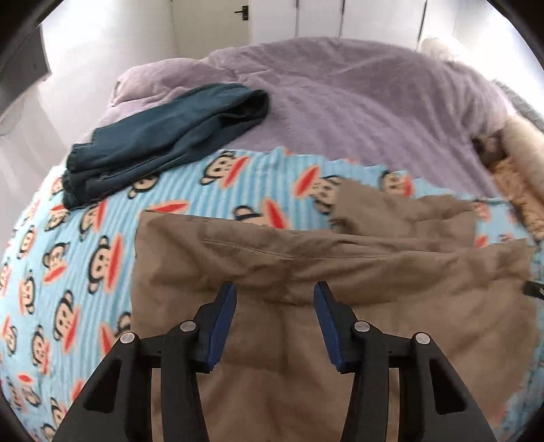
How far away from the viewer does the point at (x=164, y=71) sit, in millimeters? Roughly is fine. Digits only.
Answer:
443
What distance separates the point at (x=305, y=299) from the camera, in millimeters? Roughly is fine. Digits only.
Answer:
158
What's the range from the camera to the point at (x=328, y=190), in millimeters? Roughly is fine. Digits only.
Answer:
288
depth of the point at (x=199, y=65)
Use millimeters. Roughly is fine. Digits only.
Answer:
479
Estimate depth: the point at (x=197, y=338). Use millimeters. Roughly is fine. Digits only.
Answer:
69
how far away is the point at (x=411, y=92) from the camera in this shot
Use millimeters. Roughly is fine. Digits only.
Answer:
421
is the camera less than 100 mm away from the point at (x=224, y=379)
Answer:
no
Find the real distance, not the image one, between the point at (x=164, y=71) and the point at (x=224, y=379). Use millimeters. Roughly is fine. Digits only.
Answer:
752
